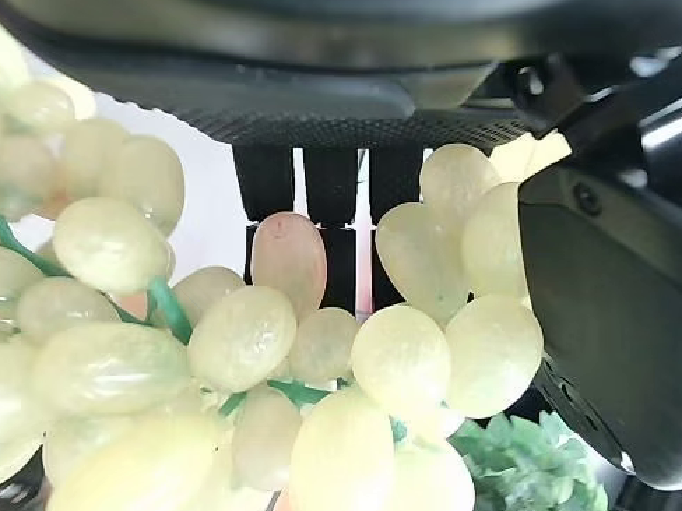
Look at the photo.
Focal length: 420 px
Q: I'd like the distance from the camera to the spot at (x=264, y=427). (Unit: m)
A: 0.083 metres.
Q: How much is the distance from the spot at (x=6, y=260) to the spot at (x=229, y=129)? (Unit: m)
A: 0.053 metres.
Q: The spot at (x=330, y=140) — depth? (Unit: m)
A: 0.092 metres.
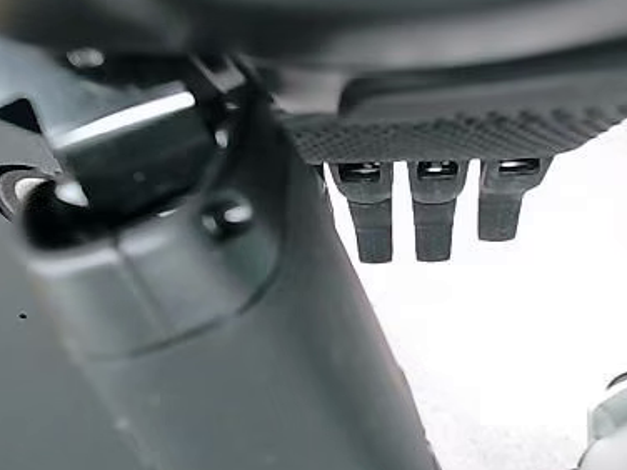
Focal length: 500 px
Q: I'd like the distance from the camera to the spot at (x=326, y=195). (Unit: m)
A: 0.074 metres.
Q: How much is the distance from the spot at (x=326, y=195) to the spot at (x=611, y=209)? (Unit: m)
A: 0.483 metres.
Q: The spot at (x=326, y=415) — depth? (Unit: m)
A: 0.060 metres.
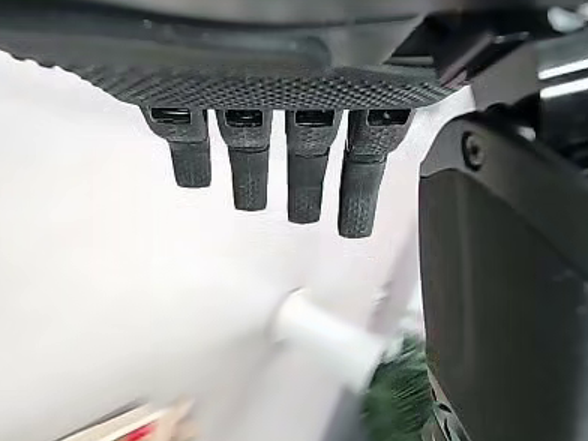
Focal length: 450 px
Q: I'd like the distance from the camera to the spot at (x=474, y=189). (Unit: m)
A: 0.069 metres.
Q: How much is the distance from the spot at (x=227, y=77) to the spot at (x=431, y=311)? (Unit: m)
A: 0.058 metres.
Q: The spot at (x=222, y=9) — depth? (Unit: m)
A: 0.053 metres.
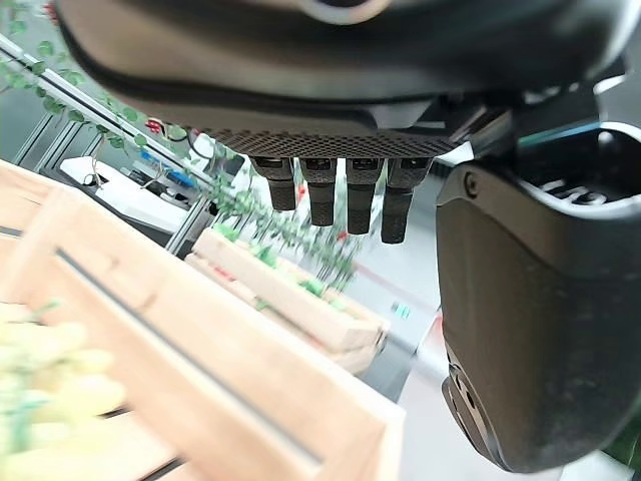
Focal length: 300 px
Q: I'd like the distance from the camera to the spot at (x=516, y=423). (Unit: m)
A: 0.100 metres.
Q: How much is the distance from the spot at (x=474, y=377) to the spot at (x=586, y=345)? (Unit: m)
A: 0.050 metres.
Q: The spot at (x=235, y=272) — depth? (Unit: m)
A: 0.664 metres.
